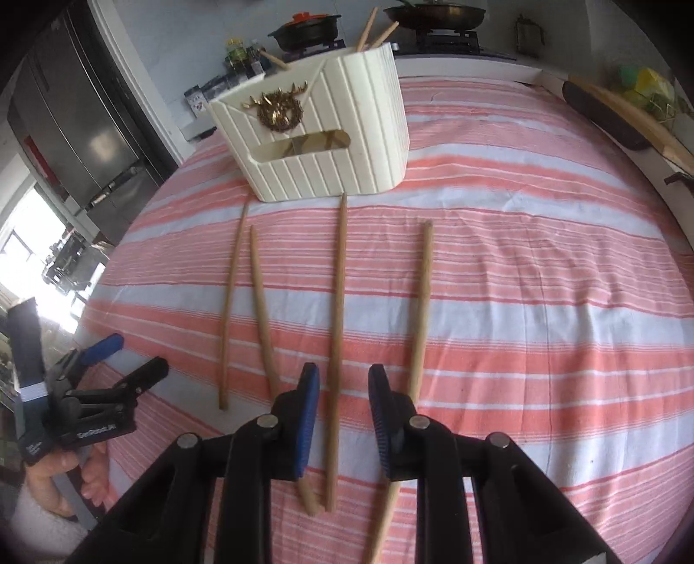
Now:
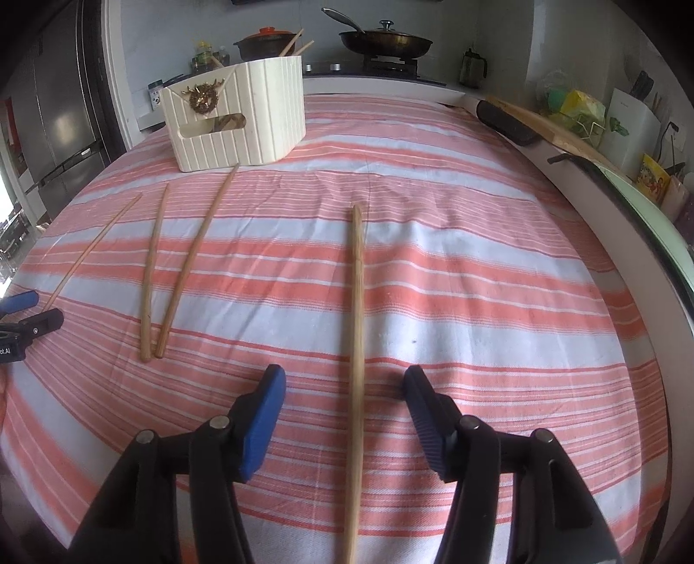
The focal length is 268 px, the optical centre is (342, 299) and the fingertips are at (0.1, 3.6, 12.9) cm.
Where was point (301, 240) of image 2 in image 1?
[481, 341]
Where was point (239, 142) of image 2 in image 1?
[343, 167]
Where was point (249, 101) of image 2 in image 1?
[352, 112]
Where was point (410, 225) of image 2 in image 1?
[587, 310]
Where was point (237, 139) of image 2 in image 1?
[340, 163]
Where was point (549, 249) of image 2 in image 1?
[678, 309]
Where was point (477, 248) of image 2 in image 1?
[635, 330]
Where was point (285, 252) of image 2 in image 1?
[467, 363]
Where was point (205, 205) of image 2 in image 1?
[323, 269]
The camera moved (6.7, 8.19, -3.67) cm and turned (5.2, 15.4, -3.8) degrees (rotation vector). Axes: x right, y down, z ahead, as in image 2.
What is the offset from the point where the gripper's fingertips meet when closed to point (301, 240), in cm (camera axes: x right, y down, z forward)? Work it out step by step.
Match in image 1: (481, 341)
Lens distortion: large, but it mostly cancels out here
With the camera's turn undone = (481, 341) rotated by (-5.2, -15.4, 3.8) degrees = (397, 368)
Disparity in y = 368 − 240 = 128 px
Pixels from centre = 368 − 299 = 69 px
Depth = (focal length × move down − pixels from centre × move ahead) ÷ disparity = (268 × 8.19 − 69 × (-3.67)) ÷ 128 = (2194.92 − (-253.23)) ÷ 128 = 2448.15 ÷ 128 = 19.1 cm
Right of the camera = (x − centre x) × depth ÷ focal length = (301 − 342) × 19.1 ÷ 268 = -2.9 cm
Down from the camera = (y − centre y) × depth ÷ focal length = (240 − 299) × 19.1 ÷ 268 = -4.2 cm
From the fingertips = (right, down, depth) − fingertips = (-2.9, -4.2, 19.1) − (0.1, 3.6, 12.9) = (-3.0, -7.8, 6.2) cm
Between the fingers? no
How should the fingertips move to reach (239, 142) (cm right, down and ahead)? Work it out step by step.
Match in image 1: (343, 167)
Lens distortion: too large to triangulate
Estimated depth ≈ 24.3 cm
Right of the camera ≈ -11.4 cm
Down from the camera ≈ -17.5 cm
From the fingertips = (right, down, depth) − fingertips = (-11.4, -17.5, 24.3) − (0.1, 3.6, 12.9) = (-11.5, -21.1, 11.4) cm
Between the fingers? no
